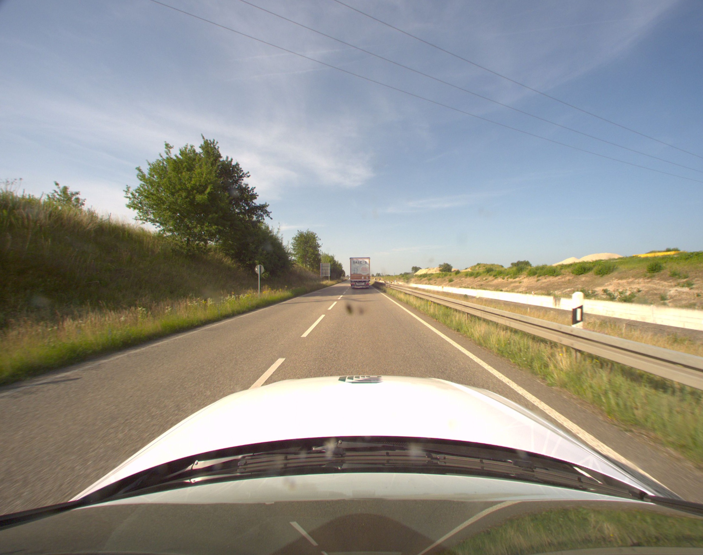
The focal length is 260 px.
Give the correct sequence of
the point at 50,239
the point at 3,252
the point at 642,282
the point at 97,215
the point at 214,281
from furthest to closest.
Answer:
the point at 642,282
the point at 214,281
the point at 97,215
the point at 50,239
the point at 3,252

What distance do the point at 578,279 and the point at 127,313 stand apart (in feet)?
233

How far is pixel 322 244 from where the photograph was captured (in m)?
69.9

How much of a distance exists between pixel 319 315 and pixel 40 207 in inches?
508

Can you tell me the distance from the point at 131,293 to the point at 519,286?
76.6 metres

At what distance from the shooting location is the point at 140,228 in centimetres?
1827

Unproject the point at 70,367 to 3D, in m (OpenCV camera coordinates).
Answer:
(-5.36, 1.69, 4.94)

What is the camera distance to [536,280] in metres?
66.4

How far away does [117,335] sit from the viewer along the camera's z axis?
6231 millimetres

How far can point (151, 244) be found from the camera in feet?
56.5

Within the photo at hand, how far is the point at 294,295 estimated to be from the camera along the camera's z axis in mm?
22510

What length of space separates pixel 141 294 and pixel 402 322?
11.5 meters

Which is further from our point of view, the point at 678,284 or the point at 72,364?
the point at 678,284

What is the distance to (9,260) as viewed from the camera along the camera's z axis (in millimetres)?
8780

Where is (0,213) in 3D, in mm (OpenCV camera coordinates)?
(-14551, -2502, 10747)

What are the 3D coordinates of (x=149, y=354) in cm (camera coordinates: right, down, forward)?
(-447, 167, 568)

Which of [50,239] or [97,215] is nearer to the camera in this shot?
[50,239]

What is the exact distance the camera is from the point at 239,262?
27527mm

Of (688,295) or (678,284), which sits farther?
(678,284)

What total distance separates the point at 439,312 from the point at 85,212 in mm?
18324

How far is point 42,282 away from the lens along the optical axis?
28.2ft

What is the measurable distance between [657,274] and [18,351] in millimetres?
65482

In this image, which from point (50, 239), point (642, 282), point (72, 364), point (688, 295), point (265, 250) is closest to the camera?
point (72, 364)
